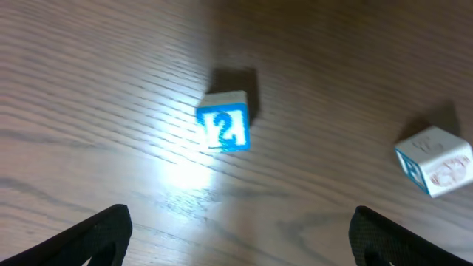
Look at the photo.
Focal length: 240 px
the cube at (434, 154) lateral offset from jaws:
Right 5 in.
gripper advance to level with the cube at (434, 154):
2 in.
